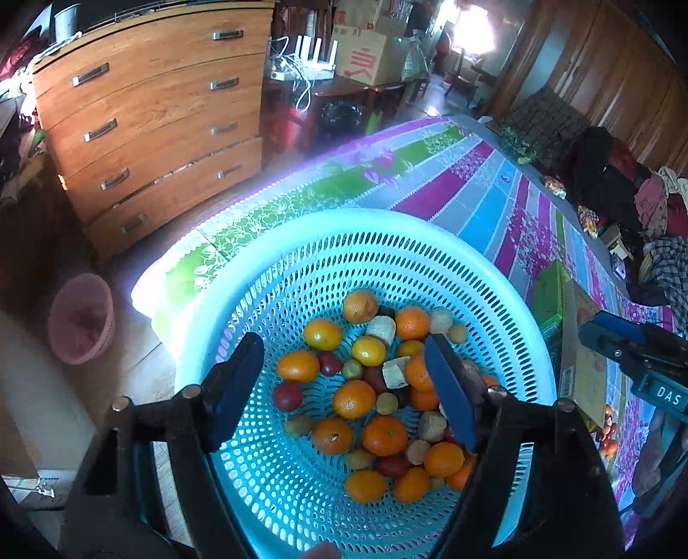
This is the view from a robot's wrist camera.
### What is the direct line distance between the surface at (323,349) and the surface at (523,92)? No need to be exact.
2151 mm

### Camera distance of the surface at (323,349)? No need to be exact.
257 mm

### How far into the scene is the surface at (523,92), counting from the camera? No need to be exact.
1205 mm

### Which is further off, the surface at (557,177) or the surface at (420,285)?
the surface at (557,177)

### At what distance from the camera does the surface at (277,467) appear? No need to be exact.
183 mm

